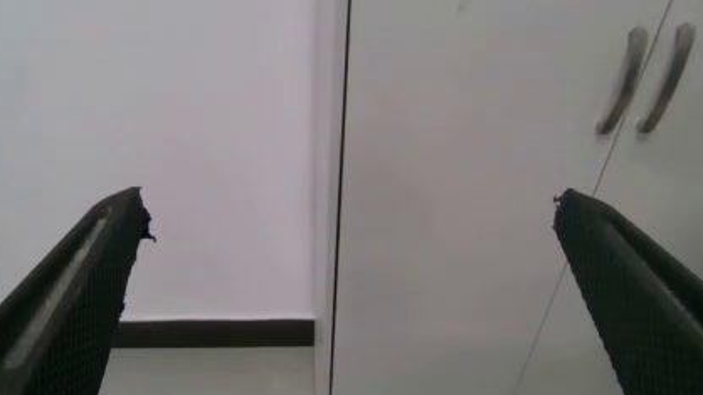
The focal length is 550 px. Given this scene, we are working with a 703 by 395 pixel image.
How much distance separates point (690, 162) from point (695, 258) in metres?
0.117

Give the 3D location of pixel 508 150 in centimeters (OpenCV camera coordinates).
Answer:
(12.3, -3.7, 44.7)

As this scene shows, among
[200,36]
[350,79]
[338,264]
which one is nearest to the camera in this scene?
[350,79]

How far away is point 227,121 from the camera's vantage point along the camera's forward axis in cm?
67.4

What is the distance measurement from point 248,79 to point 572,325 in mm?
451

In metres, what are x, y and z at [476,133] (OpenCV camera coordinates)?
(0.095, -0.049, 0.435)

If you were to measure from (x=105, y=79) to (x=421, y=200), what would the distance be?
41.0 cm

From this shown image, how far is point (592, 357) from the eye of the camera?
0.613 m

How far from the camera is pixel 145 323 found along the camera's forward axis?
83.7 cm

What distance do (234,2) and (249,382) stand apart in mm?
561

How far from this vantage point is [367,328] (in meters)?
0.553

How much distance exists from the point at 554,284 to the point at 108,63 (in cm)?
54.2

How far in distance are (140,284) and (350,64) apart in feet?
1.871

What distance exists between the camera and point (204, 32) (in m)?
0.615

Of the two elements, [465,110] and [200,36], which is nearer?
[465,110]

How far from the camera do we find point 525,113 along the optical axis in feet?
1.411

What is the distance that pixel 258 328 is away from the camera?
0.868m

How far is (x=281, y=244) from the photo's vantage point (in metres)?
0.787

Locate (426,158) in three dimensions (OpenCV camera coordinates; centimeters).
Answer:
(5.8, -3.0, 44.1)

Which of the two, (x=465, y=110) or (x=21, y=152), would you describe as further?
(x=21, y=152)

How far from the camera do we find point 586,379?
0.643 metres

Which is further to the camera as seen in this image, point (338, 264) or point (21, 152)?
point (21, 152)

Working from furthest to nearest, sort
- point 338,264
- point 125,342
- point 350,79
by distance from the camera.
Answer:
point 125,342 > point 338,264 > point 350,79
